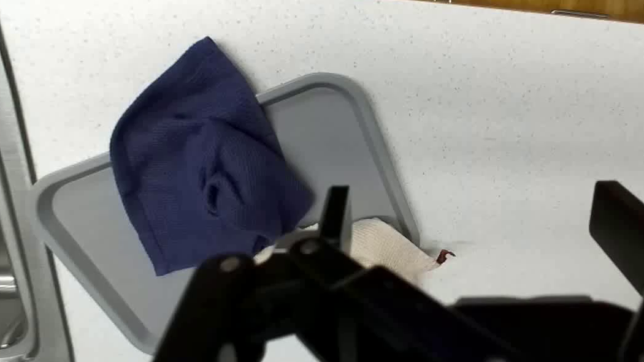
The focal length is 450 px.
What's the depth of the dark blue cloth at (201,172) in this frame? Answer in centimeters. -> 47.5
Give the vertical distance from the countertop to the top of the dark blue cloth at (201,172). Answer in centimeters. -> 8.6
